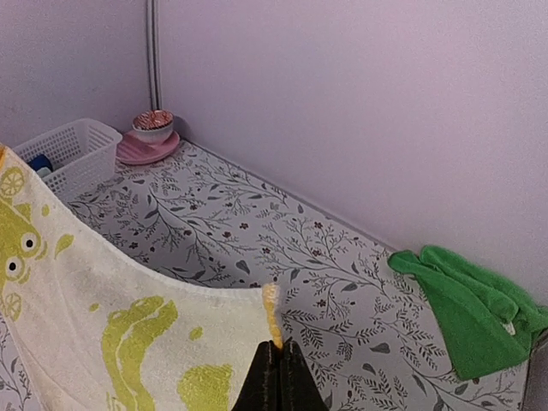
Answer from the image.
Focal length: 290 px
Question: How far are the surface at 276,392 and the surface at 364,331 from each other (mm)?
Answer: 381mm

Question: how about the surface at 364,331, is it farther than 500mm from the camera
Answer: no

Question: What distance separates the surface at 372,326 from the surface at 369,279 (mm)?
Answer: 93mm

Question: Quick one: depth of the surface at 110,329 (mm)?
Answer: 179mm

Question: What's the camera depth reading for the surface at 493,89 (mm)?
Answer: 322mm

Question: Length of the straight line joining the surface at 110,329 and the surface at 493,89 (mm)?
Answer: 531mm

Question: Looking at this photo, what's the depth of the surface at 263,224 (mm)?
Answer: 563mm

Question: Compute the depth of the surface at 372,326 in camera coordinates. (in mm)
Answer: 402mm

